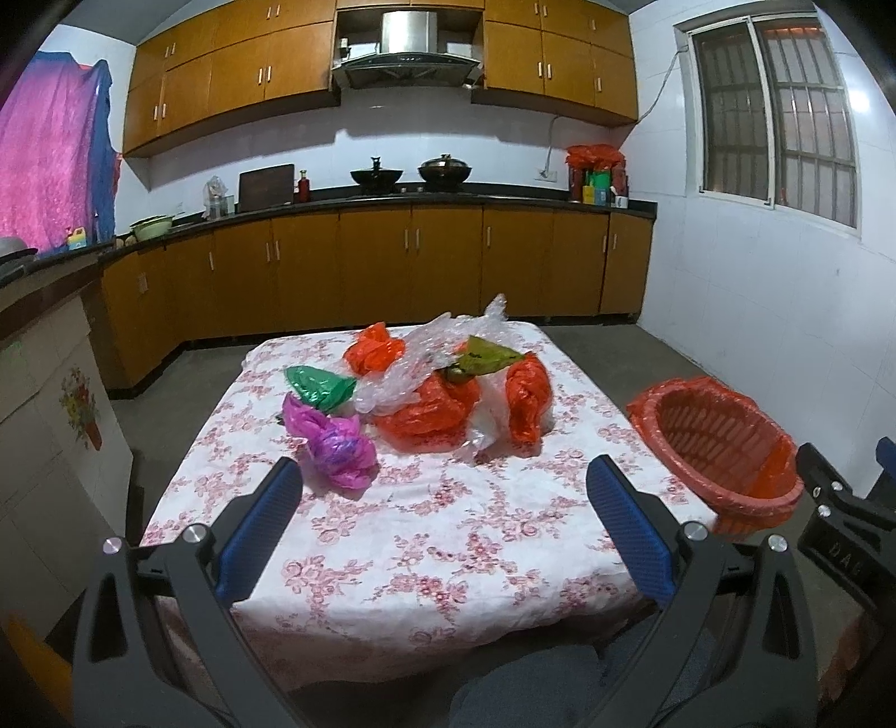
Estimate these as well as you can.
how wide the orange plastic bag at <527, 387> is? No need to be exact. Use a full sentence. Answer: The width across the orange plastic bag at <527, 387> works out to 5 cm.
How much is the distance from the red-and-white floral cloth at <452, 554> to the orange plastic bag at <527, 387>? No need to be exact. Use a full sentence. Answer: The estimated distance from the orange plastic bag at <527, 387> to the red-and-white floral cloth at <452, 554> is 20 cm.
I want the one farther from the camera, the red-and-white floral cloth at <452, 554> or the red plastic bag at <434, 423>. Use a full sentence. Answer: Measured from the camera, the farther of the red-and-white floral cloth at <452, 554> and the red plastic bag at <434, 423> is the red plastic bag.
